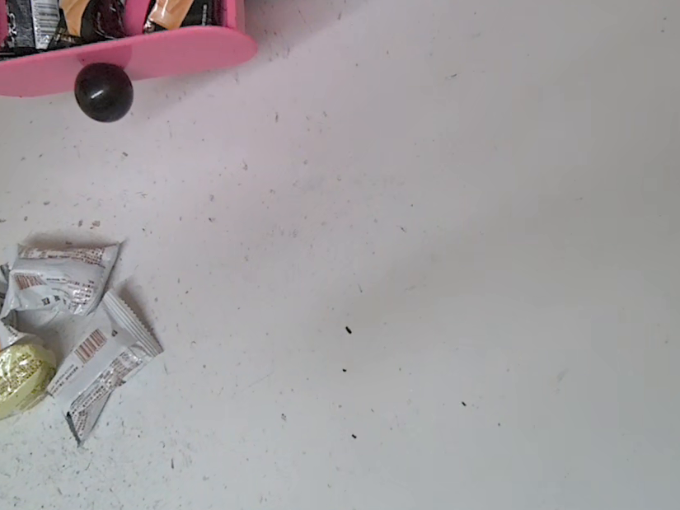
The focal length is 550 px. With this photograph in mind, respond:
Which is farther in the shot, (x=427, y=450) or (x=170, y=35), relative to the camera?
(x=427, y=450)

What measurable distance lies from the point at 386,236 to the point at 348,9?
17.7 cm

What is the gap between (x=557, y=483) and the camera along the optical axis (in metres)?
0.295

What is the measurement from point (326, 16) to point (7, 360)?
32.6 cm

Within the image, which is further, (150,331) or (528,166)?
(150,331)

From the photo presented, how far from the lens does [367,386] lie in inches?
13.12

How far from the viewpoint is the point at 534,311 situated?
0.324m

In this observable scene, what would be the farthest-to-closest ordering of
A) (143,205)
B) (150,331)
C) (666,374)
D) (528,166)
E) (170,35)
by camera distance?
(143,205) > (150,331) > (528,166) > (666,374) > (170,35)

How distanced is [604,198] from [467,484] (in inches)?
6.79

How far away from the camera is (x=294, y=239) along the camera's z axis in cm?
37.4

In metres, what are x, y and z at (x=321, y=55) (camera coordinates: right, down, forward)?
(-0.015, -0.140, 0.415)

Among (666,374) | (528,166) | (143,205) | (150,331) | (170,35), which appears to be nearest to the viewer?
(170,35)

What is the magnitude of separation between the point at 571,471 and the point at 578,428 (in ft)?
0.069

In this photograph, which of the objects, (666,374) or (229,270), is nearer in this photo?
(666,374)

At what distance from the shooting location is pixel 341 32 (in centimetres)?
41.7

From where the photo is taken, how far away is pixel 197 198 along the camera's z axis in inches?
15.96

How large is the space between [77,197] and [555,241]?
13.93 inches

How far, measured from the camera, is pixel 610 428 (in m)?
0.297

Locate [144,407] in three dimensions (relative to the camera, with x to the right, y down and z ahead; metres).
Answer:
(-0.131, 0.095, 0.365)

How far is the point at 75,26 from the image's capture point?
296 millimetres

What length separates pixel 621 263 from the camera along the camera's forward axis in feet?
1.055

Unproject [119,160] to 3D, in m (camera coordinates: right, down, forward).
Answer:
(-0.178, -0.071, 0.435)

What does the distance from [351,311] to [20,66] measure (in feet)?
0.754
